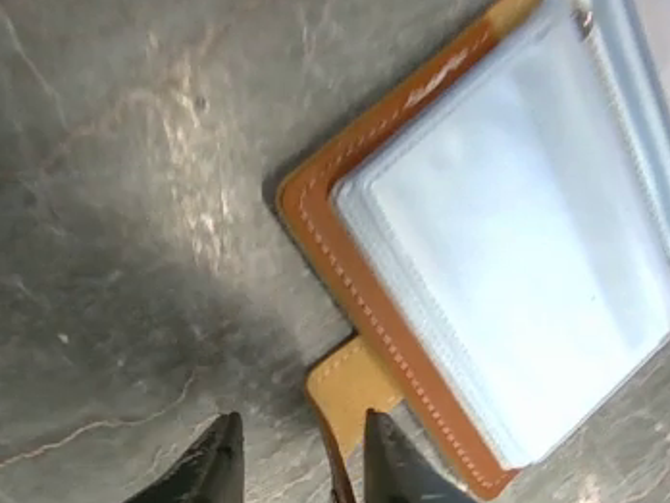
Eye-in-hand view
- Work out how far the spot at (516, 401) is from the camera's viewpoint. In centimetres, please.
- About 18.2 cm.
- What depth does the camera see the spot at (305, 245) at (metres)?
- 0.151 m or so.
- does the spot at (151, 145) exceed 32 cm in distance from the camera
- no
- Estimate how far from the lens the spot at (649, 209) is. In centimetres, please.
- I'd estimate 18.6 cm.
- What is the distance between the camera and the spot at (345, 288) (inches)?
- Maybe 6.1 in.
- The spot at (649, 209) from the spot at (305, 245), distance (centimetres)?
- Close to 8.9 cm.
